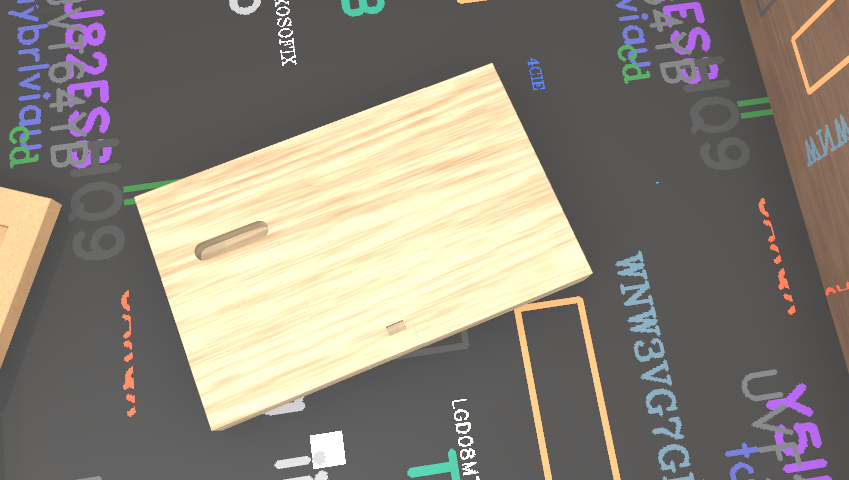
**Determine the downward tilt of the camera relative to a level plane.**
Around 76°.

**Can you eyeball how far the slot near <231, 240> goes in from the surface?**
Around 0.4 inches.

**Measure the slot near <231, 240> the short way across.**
Around 0.4 inches.

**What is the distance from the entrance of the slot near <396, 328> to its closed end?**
Around 0.2 inches.

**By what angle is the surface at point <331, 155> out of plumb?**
Around 90°.

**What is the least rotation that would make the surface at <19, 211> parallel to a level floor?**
Around 0°.

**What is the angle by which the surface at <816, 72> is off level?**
Around 90°.

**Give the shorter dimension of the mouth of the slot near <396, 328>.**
Around 0.2 inches.

